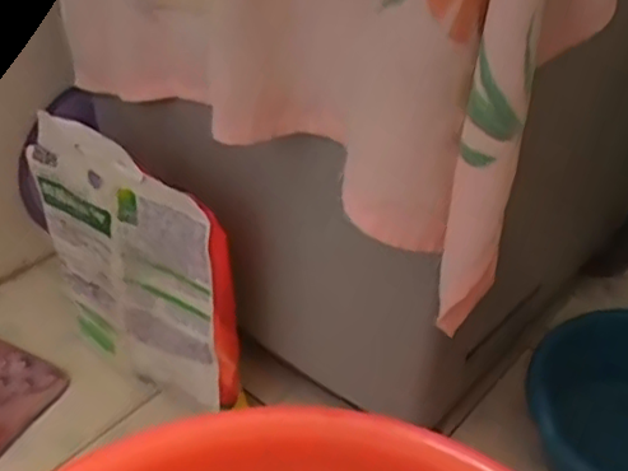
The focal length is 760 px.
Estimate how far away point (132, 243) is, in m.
0.775
